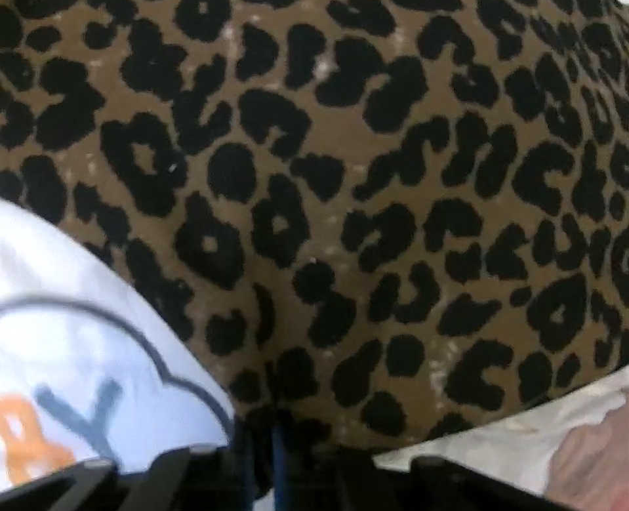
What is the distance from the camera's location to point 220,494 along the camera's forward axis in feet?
0.292

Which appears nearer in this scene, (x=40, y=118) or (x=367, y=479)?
(x=367, y=479)

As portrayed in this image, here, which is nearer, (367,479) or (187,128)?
(367,479)

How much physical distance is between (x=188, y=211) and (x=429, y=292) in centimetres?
9.1

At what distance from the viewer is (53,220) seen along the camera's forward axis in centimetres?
15.2

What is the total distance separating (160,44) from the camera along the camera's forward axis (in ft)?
0.517

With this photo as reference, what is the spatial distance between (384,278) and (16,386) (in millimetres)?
143

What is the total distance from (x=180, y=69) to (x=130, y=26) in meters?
0.026

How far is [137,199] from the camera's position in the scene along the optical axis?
0.152 meters

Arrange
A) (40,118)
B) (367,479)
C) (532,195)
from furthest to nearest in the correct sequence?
(532,195) → (40,118) → (367,479)

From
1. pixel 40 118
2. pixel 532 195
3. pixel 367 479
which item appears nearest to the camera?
pixel 367 479

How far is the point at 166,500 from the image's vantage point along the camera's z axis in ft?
0.236

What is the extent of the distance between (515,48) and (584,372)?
0.148 metres

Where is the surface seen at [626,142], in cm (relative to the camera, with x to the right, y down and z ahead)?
(16.5, -6.3, 21.2)

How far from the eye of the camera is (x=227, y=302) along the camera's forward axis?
0.501ft

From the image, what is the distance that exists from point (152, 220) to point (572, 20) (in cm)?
22.0

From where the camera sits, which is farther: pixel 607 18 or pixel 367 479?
pixel 607 18

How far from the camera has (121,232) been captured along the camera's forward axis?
151 millimetres

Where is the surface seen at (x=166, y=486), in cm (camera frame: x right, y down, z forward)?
(-2.6, 4.2, 7.8)

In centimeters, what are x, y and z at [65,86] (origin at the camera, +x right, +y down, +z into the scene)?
(-8.5, -6.2, 14.8)

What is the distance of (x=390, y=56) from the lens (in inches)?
6.75

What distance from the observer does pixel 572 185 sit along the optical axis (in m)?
0.197

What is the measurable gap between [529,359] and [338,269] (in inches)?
3.74
